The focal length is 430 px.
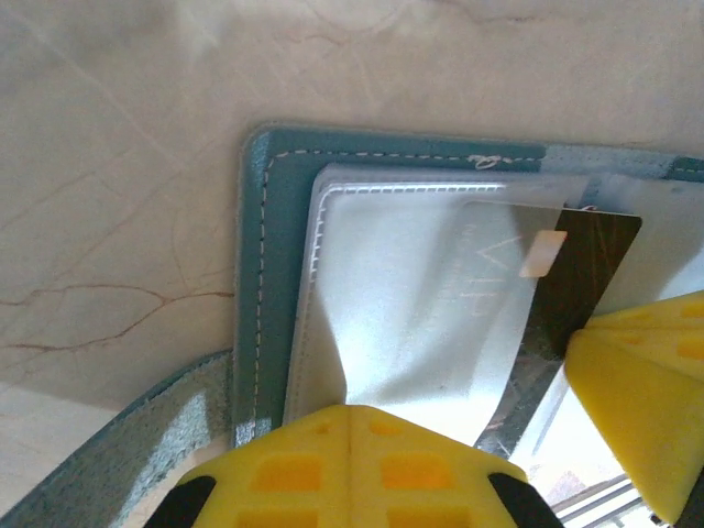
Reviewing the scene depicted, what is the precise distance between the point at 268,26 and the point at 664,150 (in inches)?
3.95

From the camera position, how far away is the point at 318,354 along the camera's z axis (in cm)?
8.0

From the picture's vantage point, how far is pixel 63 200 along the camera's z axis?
57 millimetres

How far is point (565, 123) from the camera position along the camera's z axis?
87mm

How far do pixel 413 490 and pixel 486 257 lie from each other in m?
0.046

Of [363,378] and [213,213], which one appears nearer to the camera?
[213,213]

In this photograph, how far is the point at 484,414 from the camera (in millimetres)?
115

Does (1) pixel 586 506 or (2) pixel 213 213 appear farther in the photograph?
(1) pixel 586 506

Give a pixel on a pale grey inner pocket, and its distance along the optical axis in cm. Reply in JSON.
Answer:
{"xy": [385, 286], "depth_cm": 7.9}

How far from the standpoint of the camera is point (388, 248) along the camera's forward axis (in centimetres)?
7.5

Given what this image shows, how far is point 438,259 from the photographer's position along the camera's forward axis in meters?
0.081

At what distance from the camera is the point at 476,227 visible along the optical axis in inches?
3.19

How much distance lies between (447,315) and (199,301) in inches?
1.91

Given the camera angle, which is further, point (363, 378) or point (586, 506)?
point (586, 506)

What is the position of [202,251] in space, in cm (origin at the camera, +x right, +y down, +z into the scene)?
(-2.3, -0.2, 6.8)

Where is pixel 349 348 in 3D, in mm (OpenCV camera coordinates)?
(1, 16, 83)

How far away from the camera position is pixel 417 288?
0.082 m
